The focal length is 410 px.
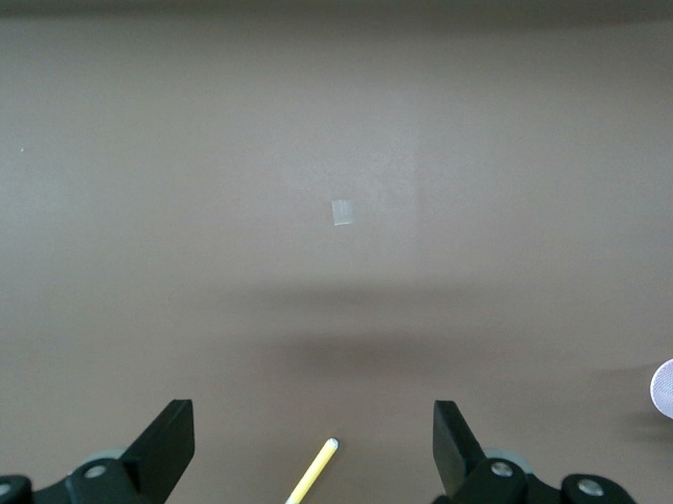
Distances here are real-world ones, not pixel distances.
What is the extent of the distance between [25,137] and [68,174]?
0.075m

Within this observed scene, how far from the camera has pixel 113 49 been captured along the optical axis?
1.678 ft

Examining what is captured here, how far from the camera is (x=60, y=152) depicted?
0.526 metres

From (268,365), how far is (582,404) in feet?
1.311

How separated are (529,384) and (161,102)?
0.586 metres

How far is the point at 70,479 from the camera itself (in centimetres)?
10.0

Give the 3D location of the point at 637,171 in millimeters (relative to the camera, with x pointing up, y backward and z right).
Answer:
(102, -484, 357)

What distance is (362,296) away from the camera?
0.515 metres

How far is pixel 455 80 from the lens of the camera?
19.27 inches

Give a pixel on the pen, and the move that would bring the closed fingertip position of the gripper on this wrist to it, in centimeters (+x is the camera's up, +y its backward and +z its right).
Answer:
(312, 475), offset (-22.1, -36.0, -2.5)

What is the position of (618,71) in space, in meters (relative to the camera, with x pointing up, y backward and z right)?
(0.219, -0.477, 0.330)

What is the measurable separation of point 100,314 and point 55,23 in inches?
14.81

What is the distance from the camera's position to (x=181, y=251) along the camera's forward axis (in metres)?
0.525

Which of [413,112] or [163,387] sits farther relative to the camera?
[163,387]

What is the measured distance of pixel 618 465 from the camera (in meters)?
0.509

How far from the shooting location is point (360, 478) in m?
0.532

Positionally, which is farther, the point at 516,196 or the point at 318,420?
the point at 318,420
